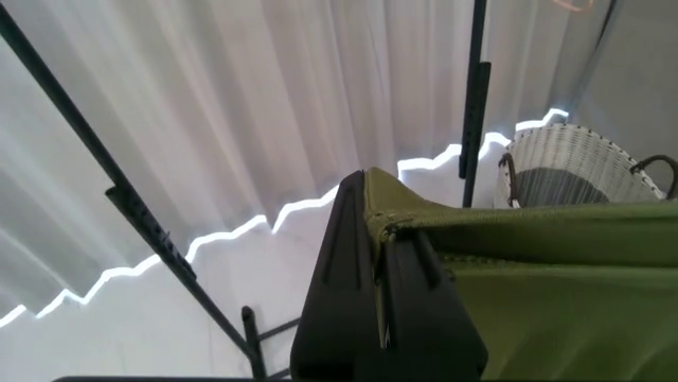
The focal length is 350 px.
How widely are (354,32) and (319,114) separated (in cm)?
31.8

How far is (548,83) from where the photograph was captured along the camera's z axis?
1617mm

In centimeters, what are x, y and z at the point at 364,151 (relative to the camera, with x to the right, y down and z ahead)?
(11.3, -17.8, 147.5)

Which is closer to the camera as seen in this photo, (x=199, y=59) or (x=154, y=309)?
(x=199, y=59)

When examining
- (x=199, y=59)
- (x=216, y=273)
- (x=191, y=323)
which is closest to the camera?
(x=199, y=59)

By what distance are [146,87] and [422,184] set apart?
3.715 ft

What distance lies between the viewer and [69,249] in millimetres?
1287

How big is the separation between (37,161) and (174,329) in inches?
27.73

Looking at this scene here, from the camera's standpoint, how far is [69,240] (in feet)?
4.179

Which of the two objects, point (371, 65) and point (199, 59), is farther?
point (371, 65)

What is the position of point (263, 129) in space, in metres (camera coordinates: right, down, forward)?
(-0.285, -0.237, 1.292)

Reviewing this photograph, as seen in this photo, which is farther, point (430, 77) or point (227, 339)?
point (430, 77)

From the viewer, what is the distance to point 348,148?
1.420 meters

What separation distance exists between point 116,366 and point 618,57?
216.3 centimetres

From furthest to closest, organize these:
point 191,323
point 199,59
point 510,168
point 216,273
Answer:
point 216,273, point 191,323, point 199,59, point 510,168

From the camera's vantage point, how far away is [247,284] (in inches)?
51.27

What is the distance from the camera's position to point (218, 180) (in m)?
1.349

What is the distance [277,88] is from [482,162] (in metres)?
1.005

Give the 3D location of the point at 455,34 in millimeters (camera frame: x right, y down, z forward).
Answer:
(449, -611, 1315)

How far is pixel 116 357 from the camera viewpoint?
1.154 meters

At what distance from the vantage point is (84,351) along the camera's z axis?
1181mm

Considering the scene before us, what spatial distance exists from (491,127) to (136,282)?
5.701ft

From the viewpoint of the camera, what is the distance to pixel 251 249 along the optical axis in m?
1.418
